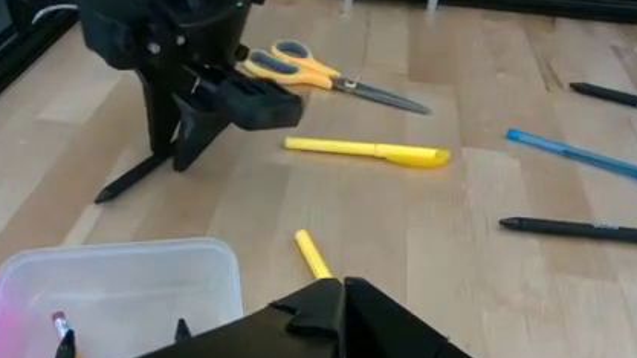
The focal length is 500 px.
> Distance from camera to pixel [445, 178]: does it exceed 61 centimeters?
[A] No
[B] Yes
[A] No
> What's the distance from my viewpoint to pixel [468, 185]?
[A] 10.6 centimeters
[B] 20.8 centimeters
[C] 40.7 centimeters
[C] 40.7 centimeters
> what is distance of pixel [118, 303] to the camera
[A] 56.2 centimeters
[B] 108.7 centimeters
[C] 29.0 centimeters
[C] 29.0 centimeters
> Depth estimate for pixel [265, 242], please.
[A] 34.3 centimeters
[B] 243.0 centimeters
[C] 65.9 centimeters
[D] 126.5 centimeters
[A] 34.3 centimeters
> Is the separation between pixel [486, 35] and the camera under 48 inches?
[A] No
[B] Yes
[B] Yes
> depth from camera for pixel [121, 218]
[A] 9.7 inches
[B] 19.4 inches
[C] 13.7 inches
[C] 13.7 inches
